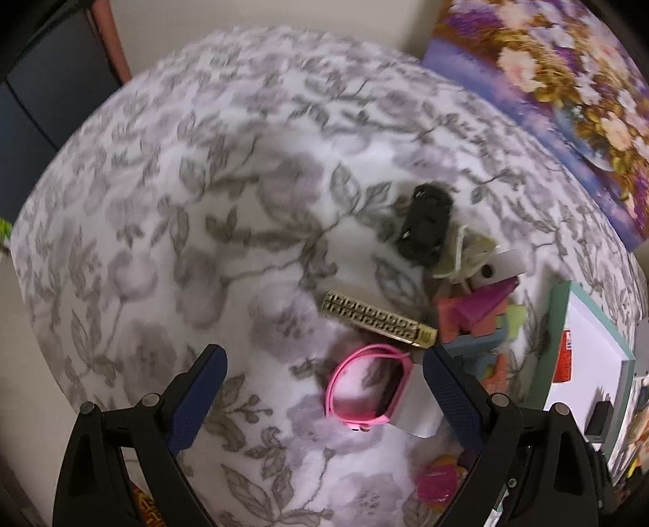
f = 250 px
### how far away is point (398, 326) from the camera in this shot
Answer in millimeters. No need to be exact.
It's roughly 155 millimeters from the lens.

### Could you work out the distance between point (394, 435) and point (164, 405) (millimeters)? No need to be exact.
Close to 152 millimeters.

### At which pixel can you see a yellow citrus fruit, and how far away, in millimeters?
I can't tell, because I don't see any yellow citrus fruit.

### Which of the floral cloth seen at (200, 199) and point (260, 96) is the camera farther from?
Point (260, 96) is further away.

